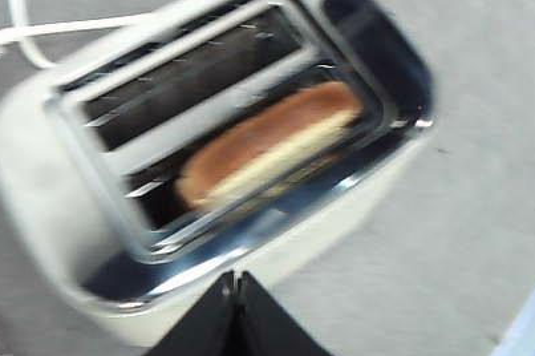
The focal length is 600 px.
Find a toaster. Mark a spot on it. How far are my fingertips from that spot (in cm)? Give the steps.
Where the fingertips would meet: pixel (235, 291), depth ≈ 13.3 cm
Toaster: pixel (88, 142), depth ≈ 33.3 cm
Ahead = object depth - fingertip depth = 33.3 - 13.3 = 20.0 cm
Right of the fingertips ≈ -8.1 cm
Down from the fingertips ≈ -4.2 cm
Total distance = √(ahead² + right² + down²) = √(20.0² + (-8.1)² + (-4.2)²) = 22.0 cm
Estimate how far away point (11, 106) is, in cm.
33.8
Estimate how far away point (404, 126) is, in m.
0.349
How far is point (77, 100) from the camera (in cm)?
34.4
